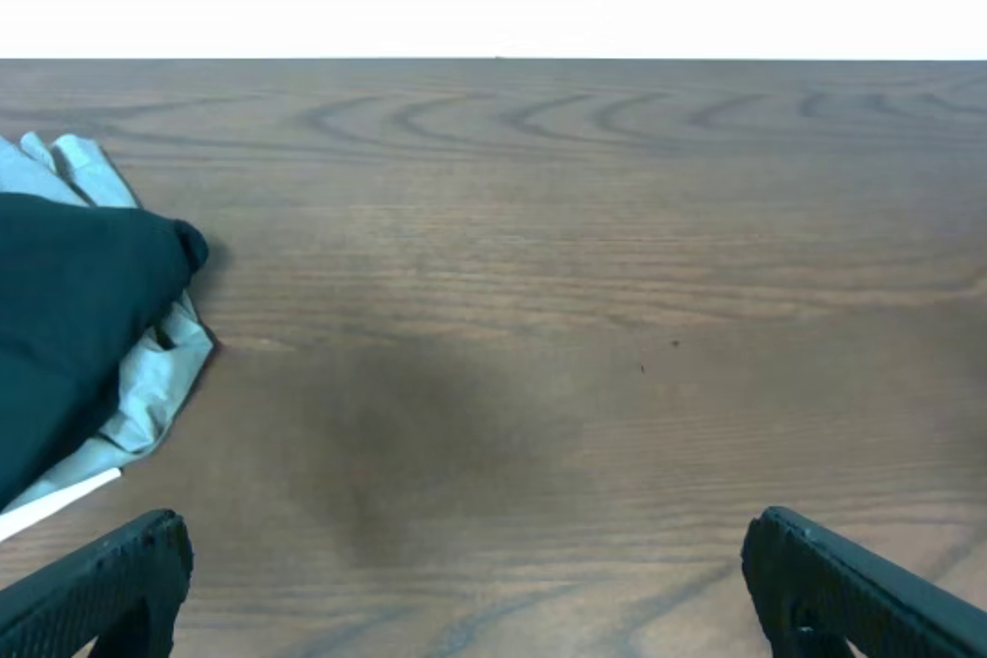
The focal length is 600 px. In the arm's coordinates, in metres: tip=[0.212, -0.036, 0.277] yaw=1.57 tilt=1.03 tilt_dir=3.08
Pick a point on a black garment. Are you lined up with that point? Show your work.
Black garment: at (30, 282)
Where the gripper would land if lowered straight down: below the picture
Error right in the picture ≈ -0.219 m
Error up in the picture ≈ 0.169 m
Picture right, in the arm's axes = (cos(yaw), sin(yaw)) = (cos(1.57), sin(1.57)) = (0.001, 1.000)
Picture up, in the arm's axes = (-sin(yaw), cos(yaw)) = (-1.000, 0.001)
Move = error right * picture right + error up * picture up = -0.219 * (0.001, 1.000) + 0.169 * (-1.000, 0.001) = (-0.169, -0.219) m
Goal = tip + move = (0.212, -0.036) + (-0.169, -0.219) = (0.043, -0.255) m
Distance to move = sqrt((-0.169)^2 + (-0.219)^2) = 0.277 m
Lined up (within 0.02 m)? 0.277 >= 0.02, so no
